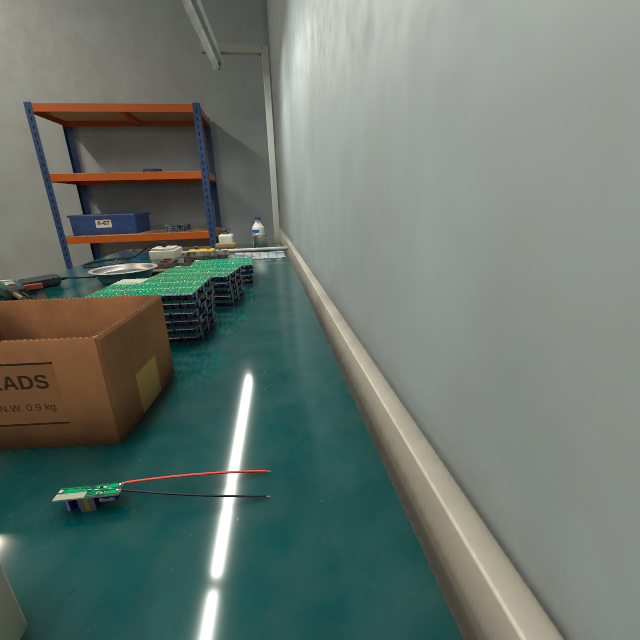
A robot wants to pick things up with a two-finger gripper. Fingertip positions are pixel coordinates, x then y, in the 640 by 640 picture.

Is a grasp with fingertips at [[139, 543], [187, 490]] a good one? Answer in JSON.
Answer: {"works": false, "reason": "slips"}

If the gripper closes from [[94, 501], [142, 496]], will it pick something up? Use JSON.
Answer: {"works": false, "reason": "too_narrow"}

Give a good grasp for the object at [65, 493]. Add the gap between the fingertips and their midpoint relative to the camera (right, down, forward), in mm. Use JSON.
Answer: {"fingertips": [[86, 526], [137, 478]], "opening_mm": 45, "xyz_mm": [-150, 131, 257]}

